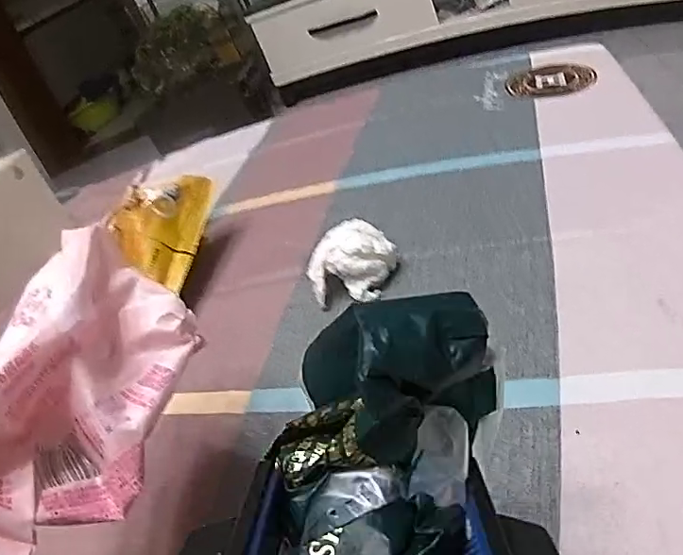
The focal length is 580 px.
Can you tell how far the point at (94, 247) is from the camera in inches? Number only.
8.3

Need depth of the dark green wrapper @ (381, 472) from the camera. [inches] Number only.
4.1

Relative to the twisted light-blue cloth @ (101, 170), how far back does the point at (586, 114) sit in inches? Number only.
Not in the image.

